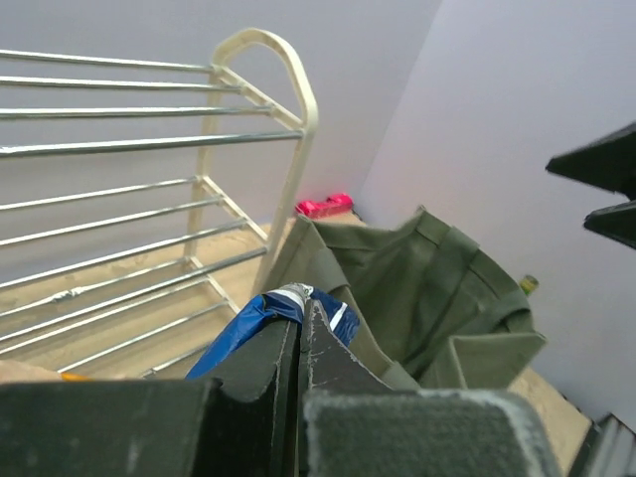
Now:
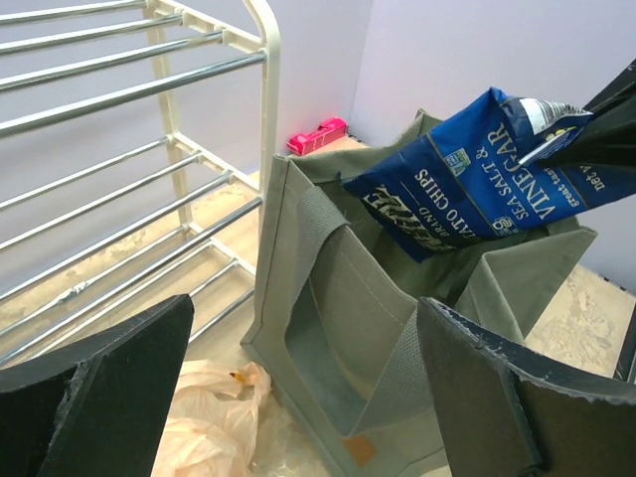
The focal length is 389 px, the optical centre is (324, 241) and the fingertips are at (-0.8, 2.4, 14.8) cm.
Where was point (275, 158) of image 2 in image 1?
[300, 218]
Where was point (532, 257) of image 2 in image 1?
[492, 349]
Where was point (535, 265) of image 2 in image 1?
[493, 357]
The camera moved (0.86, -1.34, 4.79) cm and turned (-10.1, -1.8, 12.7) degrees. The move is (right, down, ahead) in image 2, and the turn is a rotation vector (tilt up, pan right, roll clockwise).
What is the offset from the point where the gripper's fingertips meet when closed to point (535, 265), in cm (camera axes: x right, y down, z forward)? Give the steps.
Match in image 1: (493, 357)
Lens distortion: small
With the camera's turn undone = (493, 357) rotated by (10.1, 1.8, -12.7) degrees = (516, 247)
Disparity in x = 516 − 535 = -19 px
Pixels from centre = 516 − 324 = 192 px
Depth = (focal length × move right − pixels from centre × move ahead) / disparity = (389 × 0.86 − 192 × 4.79) / (-19) = (334.54 − 919.68) / (-19) = -585.14 / (-19) = 30.8 cm
Right of the camera ≈ 16.9 cm
Down from the camera ≈ 1.9 cm
Offset = (right, down, depth) − fingertips = (16.9, 1.9, 30.8) − (-0.8, 2.4, 14.8) = (17.7, -0.5, 16.0) cm
If I closed now, would that point be between the fingertips? no
